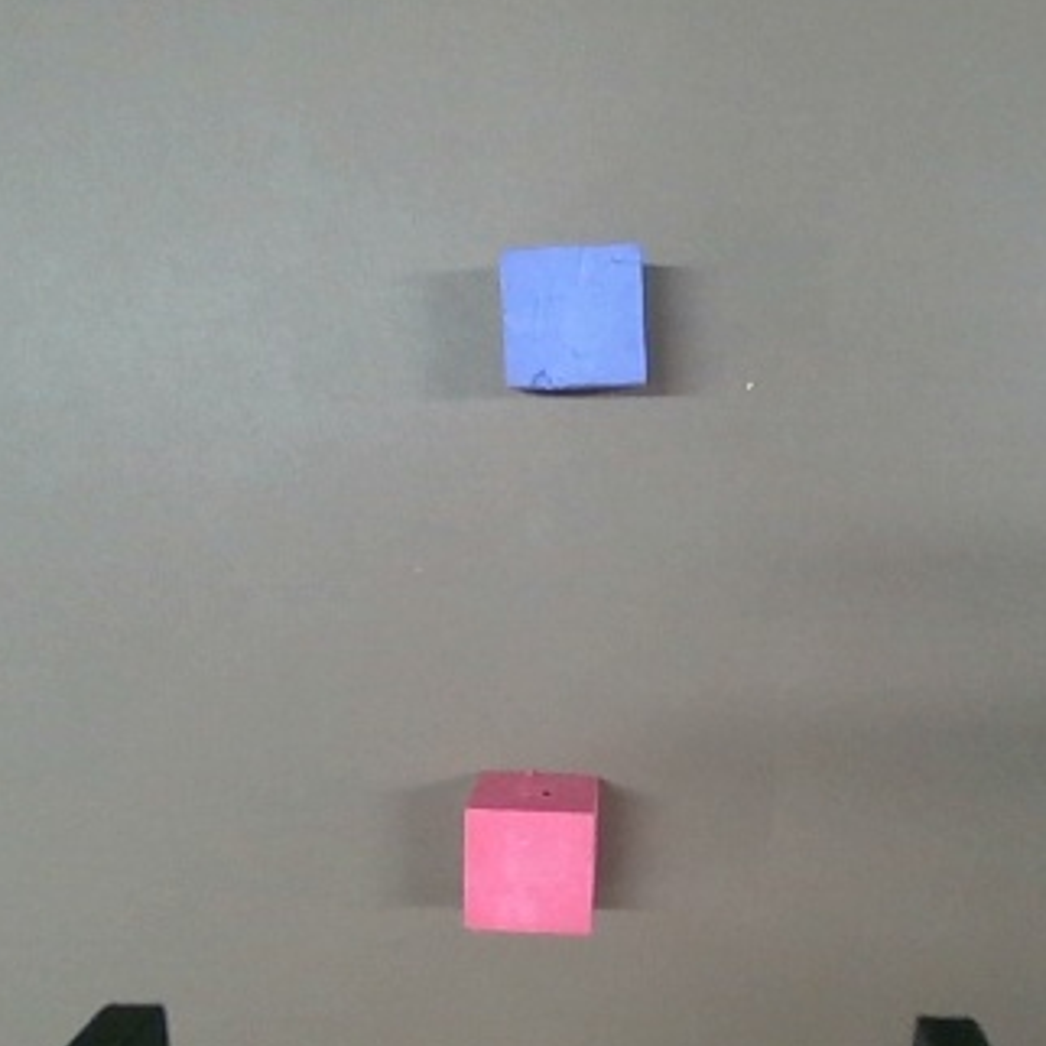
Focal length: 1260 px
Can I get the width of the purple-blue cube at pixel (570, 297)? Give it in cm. 5.9 cm
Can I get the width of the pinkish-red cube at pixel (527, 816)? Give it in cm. 6.0 cm
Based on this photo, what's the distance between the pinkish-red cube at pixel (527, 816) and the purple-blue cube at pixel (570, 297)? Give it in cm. 23.4 cm
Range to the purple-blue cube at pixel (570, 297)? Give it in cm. 54.3 cm
